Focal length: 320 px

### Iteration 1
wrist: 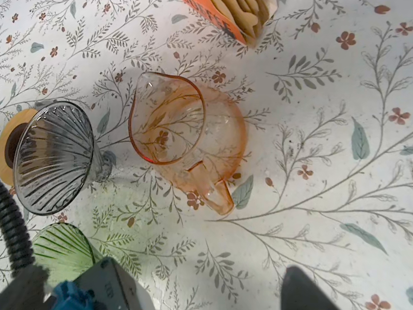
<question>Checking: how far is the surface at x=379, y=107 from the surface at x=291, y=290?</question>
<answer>Straight-line distance, the surface at x=379, y=107 to the surface at x=291, y=290: 25.0 centimetres.</answer>
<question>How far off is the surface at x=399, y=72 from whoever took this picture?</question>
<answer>The surface at x=399, y=72 is at a depth of 30.1 centimetres.</answer>
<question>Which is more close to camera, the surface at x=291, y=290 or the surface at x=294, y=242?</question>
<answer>From the camera's viewpoint, the closer of the surface at x=291, y=290 and the surface at x=294, y=242 is the surface at x=291, y=290.</answer>
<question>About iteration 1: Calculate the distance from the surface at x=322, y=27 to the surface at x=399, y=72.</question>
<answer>Between the surface at x=322, y=27 and the surface at x=399, y=72, the distance is 7.8 centimetres.</answer>
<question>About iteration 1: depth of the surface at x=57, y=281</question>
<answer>Measured from the camera, the surface at x=57, y=281 is 34.1 centimetres away.</answer>

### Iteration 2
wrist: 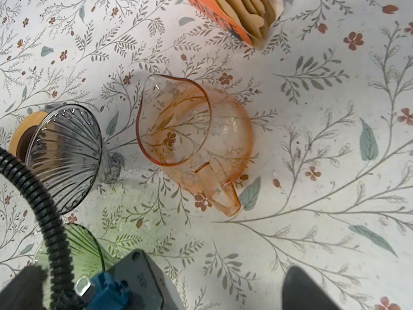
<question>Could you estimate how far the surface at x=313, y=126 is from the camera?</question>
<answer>In camera coordinates, the surface at x=313, y=126 has a depth of 32.1 centimetres.</answer>
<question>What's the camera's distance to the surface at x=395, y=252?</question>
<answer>The surface at x=395, y=252 has a depth from the camera of 28.6 centimetres.</answer>
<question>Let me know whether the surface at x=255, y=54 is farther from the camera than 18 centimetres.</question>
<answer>Yes</answer>

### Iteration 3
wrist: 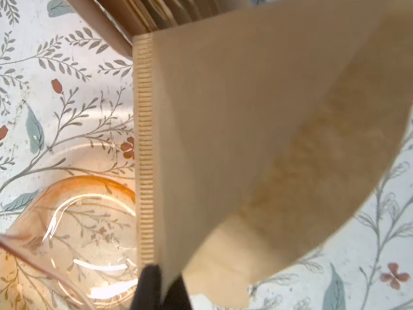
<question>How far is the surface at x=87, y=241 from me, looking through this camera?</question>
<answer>The surface at x=87, y=241 appears at a camera distance of 21.9 centimetres.</answer>

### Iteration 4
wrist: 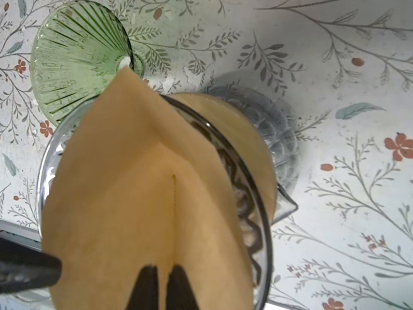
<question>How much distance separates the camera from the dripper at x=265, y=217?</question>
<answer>The distance between the camera and the dripper at x=265, y=217 comes out to 12.8 centimetres.</answer>
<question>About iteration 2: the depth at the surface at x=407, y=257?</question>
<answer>The surface at x=407, y=257 sits 28.3 centimetres from the camera.</answer>
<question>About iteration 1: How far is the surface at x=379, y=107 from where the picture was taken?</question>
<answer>From where the picture was taken, the surface at x=379, y=107 is about 30.3 centimetres away.</answer>
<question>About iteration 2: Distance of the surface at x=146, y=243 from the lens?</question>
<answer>The estimated depth of the surface at x=146, y=243 from the camera is 36.9 centimetres.</answer>
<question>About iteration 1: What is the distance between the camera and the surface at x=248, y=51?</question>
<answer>Looking through the camera, the surface at x=248, y=51 is about 35.3 centimetres away.</answer>
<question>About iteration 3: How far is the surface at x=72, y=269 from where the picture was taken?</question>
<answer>Seen from the camera, the surface at x=72, y=269 lies at a depth of 22.2 centimetres.</answer>
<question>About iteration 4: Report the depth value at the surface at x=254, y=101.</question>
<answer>In camera coordinates, the surface at x=254, y=101 has a depth of 27.4 centimetres.</answer>
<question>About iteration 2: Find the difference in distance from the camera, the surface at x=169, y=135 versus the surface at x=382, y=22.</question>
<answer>The depth of the surface at x=169, y=135 minus the depth of the surface at x=382, y=22 comes out to 6.9 centimetres.</answer>
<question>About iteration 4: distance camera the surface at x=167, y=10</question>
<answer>The surface at x=167, y=10 is at a depth of 27.9 centimetres.</answer>
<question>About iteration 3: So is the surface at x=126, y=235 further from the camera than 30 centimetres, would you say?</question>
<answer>No</answer>
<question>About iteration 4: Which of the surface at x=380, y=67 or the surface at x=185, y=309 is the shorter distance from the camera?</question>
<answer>Depth-wise, of the surface at x=380, y=67 and the surface at x=185, y=309, the nearer is the surface at x=185, y=309.</answer>
